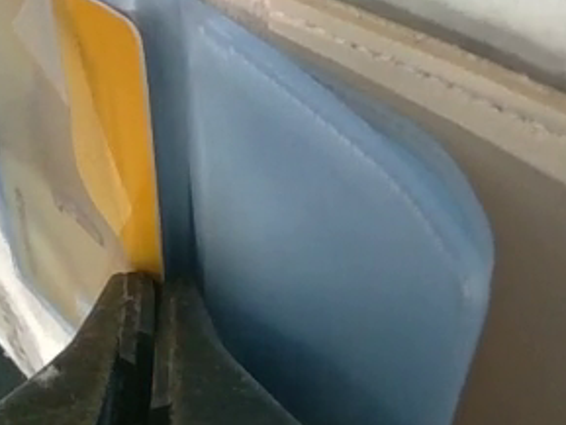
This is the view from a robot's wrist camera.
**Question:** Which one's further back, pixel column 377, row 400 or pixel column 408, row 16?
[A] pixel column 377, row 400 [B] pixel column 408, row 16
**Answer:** [A] pixel column 377, row 400

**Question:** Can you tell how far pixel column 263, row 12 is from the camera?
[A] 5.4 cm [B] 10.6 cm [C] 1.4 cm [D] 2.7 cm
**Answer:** [B] 10.6 cm

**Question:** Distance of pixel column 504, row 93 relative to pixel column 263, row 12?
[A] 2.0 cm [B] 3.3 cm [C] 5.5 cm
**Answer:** [B] 3.3 cm

